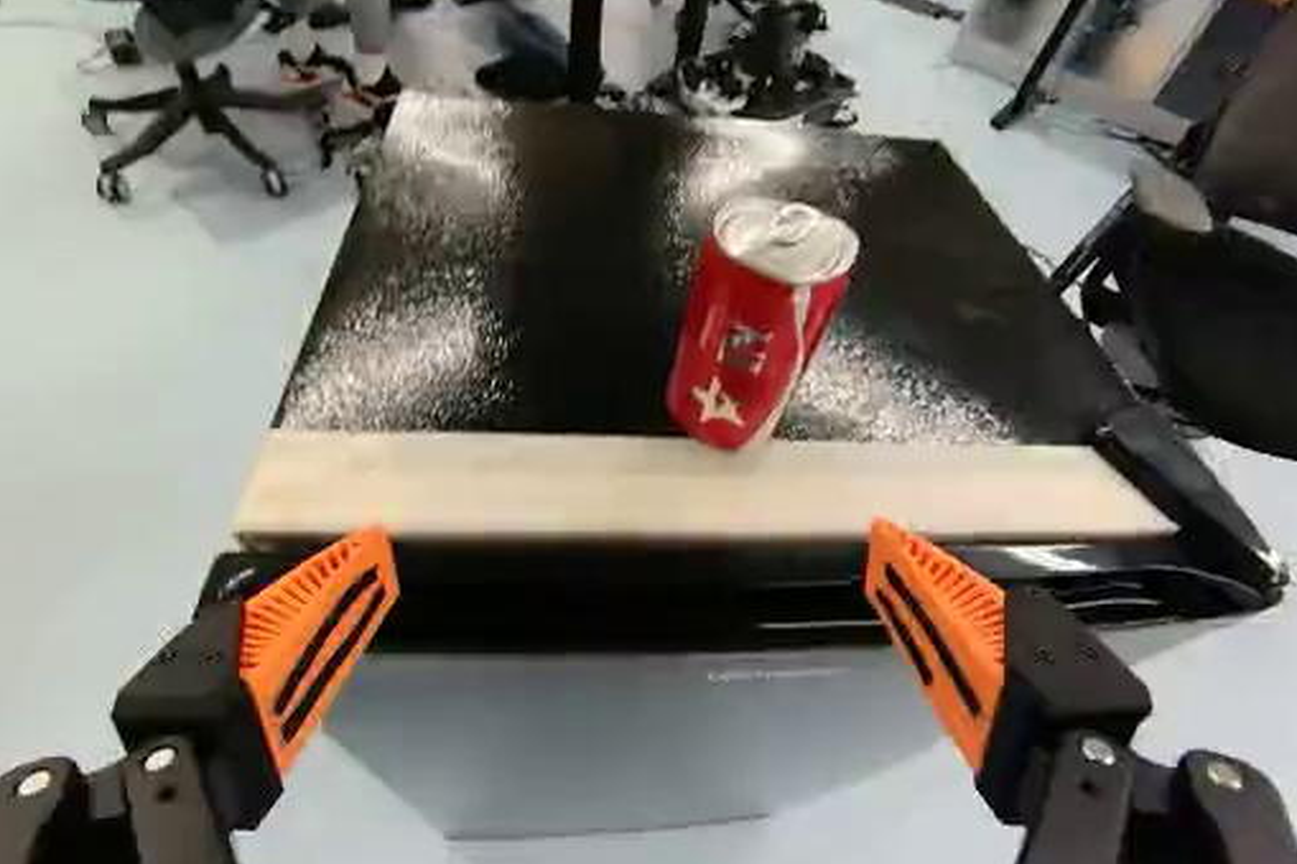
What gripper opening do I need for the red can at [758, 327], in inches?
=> Just about 2.1 in.
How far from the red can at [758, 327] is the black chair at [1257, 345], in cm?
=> 126.9 cm or so.
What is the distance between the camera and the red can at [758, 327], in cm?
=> Maybe 23.0 cm.
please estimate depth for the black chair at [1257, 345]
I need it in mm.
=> The camera is 1001 mm from the black chair at [1257, 345].
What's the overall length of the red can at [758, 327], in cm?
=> Probably 11.0 cm.
